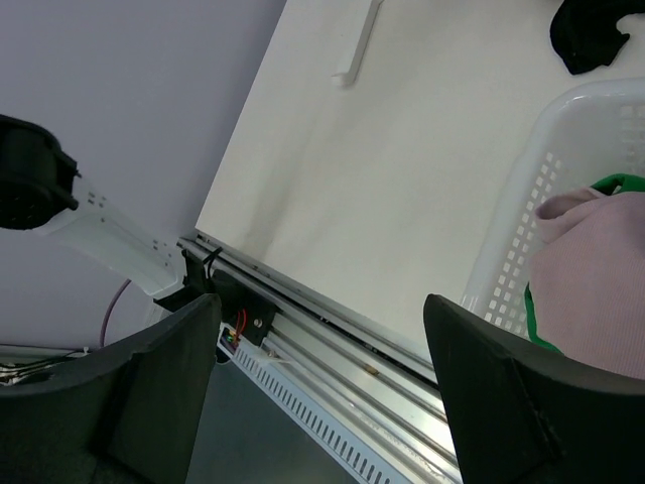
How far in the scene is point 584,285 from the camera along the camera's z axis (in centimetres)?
24.2

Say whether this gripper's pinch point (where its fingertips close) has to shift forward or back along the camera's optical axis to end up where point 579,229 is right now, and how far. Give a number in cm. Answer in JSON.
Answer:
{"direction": "forward", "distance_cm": 10.6}

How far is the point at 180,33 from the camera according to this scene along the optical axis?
794mm

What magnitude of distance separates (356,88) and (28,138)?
1.459 feet

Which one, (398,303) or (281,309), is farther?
(281,309)

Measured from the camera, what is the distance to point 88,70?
2.327ft

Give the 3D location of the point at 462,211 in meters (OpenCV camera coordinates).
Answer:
(0.153, -0.040, 0.446)

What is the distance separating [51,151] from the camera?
1.291 feet

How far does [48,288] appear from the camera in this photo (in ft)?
2.495

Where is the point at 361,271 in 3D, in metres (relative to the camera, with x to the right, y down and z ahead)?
(0.046, 0.033, 0.522)

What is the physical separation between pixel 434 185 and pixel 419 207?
3.2cm

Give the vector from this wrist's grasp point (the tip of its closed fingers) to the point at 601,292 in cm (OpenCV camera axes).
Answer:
(16.4, 0.8, 8.1)

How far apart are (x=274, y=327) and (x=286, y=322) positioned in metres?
0.030

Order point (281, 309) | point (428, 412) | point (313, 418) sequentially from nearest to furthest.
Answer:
1. point (428, 412)
2. point (313, 418)
3. point (281, 309)

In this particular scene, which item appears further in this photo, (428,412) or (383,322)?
(383,322)

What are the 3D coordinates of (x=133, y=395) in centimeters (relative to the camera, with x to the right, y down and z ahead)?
(-4.0, 3.1, 8.0)

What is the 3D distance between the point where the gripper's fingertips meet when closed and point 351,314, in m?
0.376

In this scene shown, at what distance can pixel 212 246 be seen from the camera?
0.832 metres

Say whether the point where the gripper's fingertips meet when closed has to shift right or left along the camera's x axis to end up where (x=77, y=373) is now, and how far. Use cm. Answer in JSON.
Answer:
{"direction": "left", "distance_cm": 4.6}

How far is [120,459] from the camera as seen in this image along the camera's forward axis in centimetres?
7.5

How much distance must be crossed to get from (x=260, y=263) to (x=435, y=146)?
13.67 inches

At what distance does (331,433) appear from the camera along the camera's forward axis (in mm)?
484

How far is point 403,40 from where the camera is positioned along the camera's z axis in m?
0.586

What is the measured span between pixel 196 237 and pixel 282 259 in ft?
1.207

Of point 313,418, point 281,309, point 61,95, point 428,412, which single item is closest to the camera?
point 428,412

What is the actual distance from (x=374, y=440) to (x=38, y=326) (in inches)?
27.59

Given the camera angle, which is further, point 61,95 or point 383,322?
point 61,95
